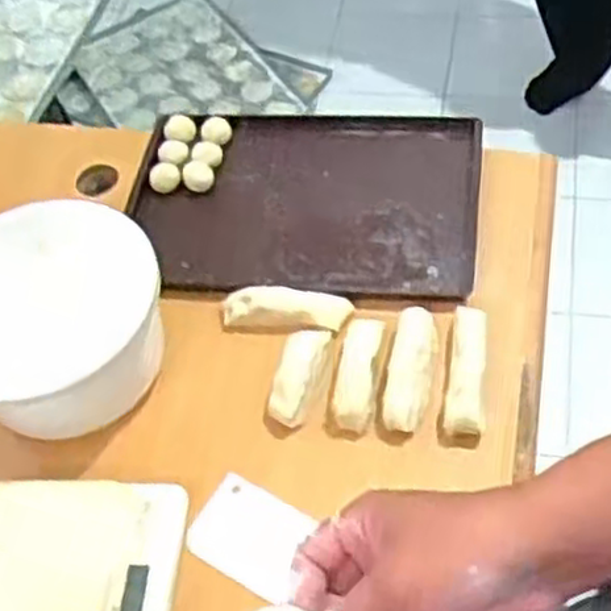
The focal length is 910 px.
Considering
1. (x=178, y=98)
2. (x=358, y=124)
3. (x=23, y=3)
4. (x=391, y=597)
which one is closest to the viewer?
(x=391, y=597)

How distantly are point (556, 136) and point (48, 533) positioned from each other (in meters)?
1.573

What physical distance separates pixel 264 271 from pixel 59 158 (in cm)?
30.8

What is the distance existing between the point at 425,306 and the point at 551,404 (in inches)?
36.34

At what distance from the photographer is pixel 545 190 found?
3.075 feet

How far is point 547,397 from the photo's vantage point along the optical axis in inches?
67.34

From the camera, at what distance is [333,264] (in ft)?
3.007

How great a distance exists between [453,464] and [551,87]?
1.425m

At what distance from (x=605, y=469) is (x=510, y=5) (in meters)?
2.010

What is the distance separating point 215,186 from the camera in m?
1.014

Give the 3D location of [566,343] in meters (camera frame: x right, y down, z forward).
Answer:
(0.498, 0.071, 1.731)

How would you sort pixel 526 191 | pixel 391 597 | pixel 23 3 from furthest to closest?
pixel 23 3 > pixel 526 191 > pixel 391 597

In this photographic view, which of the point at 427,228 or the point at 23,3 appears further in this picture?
the point at 23,3

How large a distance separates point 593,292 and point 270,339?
104.2cm

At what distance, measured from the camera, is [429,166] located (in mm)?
972

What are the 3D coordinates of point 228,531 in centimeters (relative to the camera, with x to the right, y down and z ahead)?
(-6.5, 19.1, 77.9)

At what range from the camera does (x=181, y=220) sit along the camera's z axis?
3.229 feet

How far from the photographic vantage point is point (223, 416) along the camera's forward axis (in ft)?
2.903

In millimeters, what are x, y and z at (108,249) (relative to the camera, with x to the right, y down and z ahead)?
(-178, -51, 831)

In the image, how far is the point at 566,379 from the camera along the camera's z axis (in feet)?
5.632

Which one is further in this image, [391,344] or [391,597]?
[391,344]

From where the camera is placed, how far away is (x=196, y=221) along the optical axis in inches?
38.70
